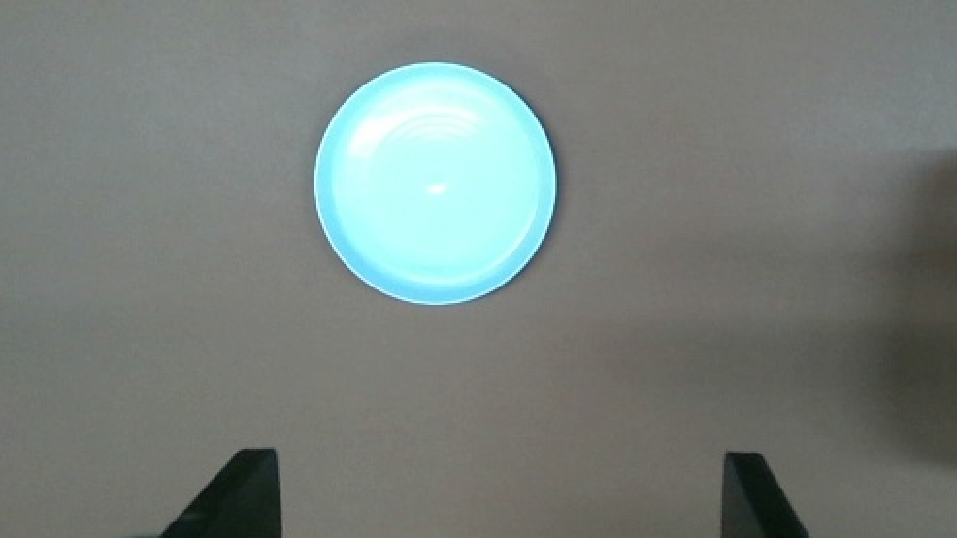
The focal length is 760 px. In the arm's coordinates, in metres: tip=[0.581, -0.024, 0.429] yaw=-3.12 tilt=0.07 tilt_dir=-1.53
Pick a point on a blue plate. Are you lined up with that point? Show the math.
Blue plate: pixel (435, 181)
Where the gripper would land: (537, 277)
Offset right in the image ≈ -0.077 m
Offset up in the image ≈ 0.078 m
Image right, in the arm's axes = (cos(yaw), sin(yaw)) = (cos(-3.12), sin(-3.12)) = (-1.000, -0.022)
Image up, in the arm's axes = (-sin(yaw), cos(yaw)) = (0.022, -1.000)
Move = offset right · image right + offset up · image up = -0.077 · (-1.000, -0.022) + 0.078 · (0.022, -1.000) = (0.079, -0.076) m
New position = tip + move = (0.581, -0.024) + (0.079, -0.076) = (0.660, -0.100) m
Length of the move = √(0.079² + (-0.076)²) = 0.110 m
Lined up (within 0.02 m)? 0.110 ≥ 0.02, so no
